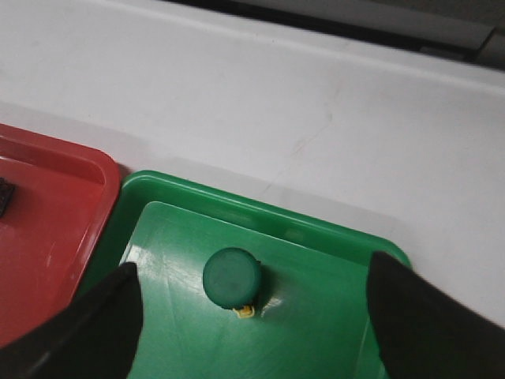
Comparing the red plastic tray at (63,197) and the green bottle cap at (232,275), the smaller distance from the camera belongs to the green bottle cap.
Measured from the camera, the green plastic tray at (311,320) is 307 millimetres away.
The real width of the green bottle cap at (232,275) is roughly 37 millimetres.
